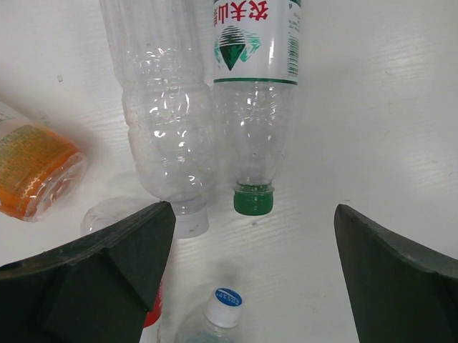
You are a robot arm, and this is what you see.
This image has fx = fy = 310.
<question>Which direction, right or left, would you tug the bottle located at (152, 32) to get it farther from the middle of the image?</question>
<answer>Left.</answer>
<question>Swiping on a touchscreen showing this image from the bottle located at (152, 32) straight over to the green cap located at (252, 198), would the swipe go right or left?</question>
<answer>Right.</answer>
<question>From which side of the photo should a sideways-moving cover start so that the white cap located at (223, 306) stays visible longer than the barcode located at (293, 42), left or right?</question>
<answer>Right.</answer>
